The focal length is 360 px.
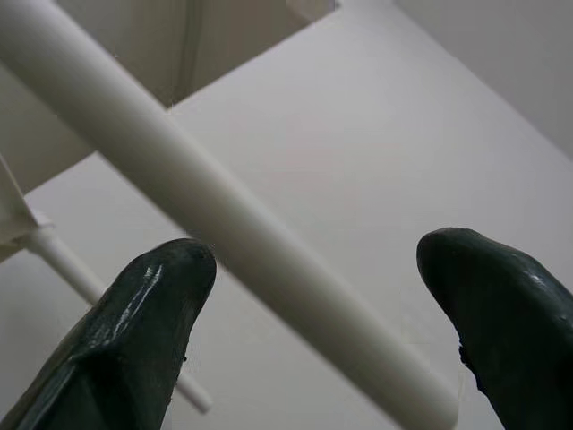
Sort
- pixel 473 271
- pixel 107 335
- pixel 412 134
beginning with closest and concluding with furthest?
pixel 107 335 → pixel 473 271 → pixel 412 134

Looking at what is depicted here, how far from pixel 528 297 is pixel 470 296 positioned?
0.65 inches

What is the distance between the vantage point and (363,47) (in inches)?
33.06

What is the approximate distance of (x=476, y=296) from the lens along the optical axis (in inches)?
3.01

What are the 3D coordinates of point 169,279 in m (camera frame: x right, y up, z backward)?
(-0.023, -0.014, -0.075)

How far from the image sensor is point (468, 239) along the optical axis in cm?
8.5

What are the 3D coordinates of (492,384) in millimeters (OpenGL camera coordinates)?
(42, -35, -72)

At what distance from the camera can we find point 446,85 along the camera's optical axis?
857 mm

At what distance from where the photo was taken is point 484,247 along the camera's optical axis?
77mm

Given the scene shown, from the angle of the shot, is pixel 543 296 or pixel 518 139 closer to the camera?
pixel 543 296

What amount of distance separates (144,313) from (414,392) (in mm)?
83

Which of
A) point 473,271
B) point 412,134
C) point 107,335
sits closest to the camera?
point 107,335

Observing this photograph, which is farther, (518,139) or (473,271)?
(518,139)

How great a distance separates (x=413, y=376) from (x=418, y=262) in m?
0.033

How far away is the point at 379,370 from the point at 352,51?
2.765ft

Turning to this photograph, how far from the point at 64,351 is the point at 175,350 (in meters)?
0.024

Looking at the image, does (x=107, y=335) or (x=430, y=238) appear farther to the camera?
(x=430, y=238)

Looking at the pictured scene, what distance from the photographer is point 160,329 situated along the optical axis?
69 millimetres

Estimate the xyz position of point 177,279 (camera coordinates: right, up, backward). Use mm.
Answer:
(-23, -14, -78)

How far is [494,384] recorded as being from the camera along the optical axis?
7.2 centimetres

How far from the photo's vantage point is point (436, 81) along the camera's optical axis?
85.2cm

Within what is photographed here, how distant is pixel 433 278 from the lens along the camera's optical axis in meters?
0.097
